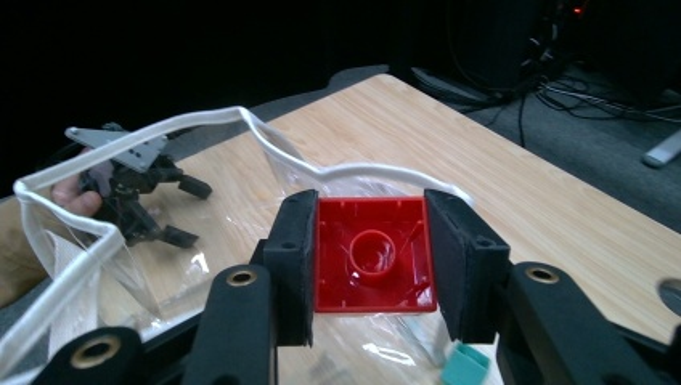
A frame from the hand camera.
- What's the range from the camera to the spot at x=106, y=170, in cm?
- 35.2 centimetres.
- Depth check: which is nearer the camera, the spot at x=302, y=225 or the spot at x=386, y=56?
- The spot at x=302, y=225.
- Give the depth of the spot at x=481, y=308 relative to the camera. [cm]
- 7.4 centimetres.
- I'd like the distance from the camera to the spot at x=73, y=185. [cm]
- 34.8 centimetres.
